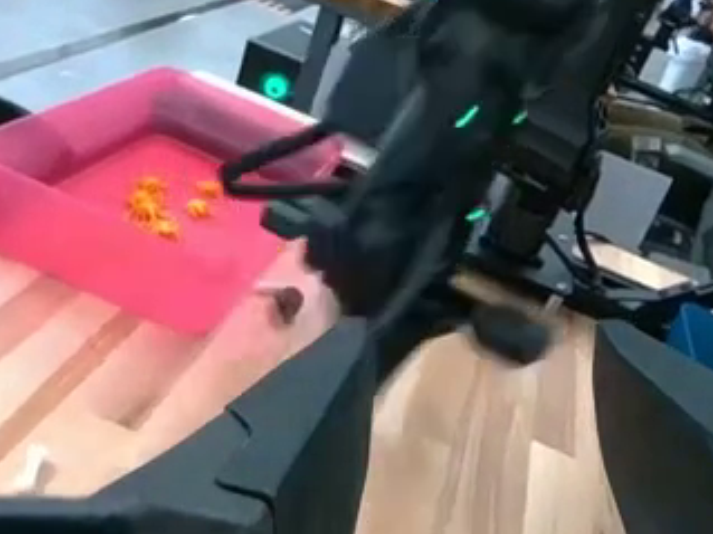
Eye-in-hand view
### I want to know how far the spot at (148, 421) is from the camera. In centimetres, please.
About 41.7cm

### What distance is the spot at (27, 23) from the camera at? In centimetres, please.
About 311.7cm

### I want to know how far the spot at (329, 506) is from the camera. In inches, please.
About 3.1in

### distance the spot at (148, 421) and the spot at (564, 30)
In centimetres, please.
About 30.6cm

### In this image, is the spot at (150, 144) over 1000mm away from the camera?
No

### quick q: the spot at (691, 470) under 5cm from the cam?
No

